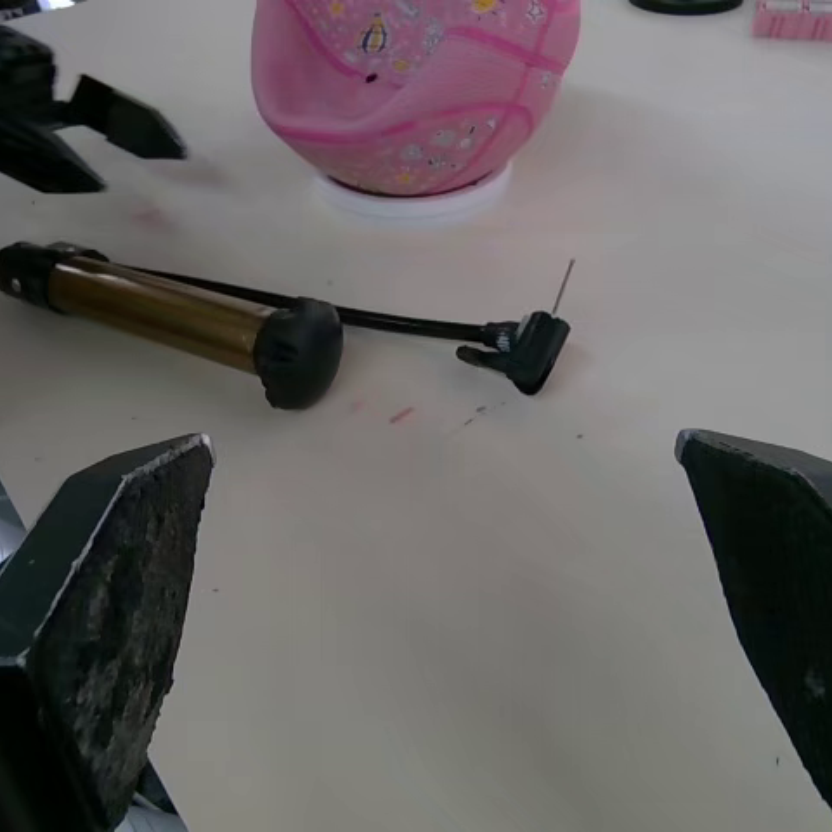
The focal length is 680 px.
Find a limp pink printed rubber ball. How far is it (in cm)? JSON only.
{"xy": [406, 96], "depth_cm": 30.4}
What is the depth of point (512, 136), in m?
0.330
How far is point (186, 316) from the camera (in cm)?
28.6
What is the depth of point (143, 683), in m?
0.074
